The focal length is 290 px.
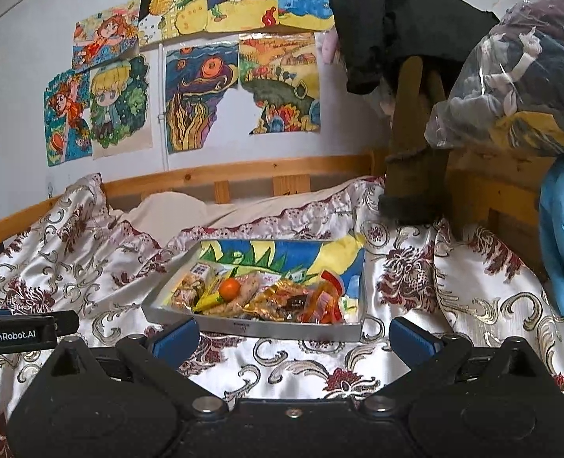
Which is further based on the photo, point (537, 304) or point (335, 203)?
point (335, 203)

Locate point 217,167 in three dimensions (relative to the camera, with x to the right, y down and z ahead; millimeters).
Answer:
(-209, -200, 919)

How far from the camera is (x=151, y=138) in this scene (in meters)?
0.931

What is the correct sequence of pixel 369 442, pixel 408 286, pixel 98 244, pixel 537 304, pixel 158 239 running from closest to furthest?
pixel 369 442
pixel 537 304
pixel 408 286
pixel 98 244
pixel 158 239

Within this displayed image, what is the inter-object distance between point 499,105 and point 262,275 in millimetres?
484

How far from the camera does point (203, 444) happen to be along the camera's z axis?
4.2cm

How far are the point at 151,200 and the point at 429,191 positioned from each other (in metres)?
0.777

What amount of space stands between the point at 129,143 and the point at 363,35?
0.833 metres

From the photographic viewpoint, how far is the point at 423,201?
55.8 cm

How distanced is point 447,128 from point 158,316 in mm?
559

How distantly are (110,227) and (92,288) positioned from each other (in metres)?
0.304

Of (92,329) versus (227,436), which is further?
(92,329)

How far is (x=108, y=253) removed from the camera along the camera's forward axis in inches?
26.40

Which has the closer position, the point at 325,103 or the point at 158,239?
the point at 158,239

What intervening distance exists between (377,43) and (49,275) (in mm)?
880

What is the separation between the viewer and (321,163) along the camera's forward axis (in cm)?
93.5

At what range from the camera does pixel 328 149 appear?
983mm

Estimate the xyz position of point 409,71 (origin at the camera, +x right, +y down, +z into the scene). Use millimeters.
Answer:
(256, -329, 500)

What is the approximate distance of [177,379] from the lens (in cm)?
6.4

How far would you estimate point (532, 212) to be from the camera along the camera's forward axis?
335mm

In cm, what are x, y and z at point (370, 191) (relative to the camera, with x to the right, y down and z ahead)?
(21.4, -9.4, 69.3)

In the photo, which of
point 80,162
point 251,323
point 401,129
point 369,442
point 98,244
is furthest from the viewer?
point 80,162

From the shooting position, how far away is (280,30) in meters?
0.852
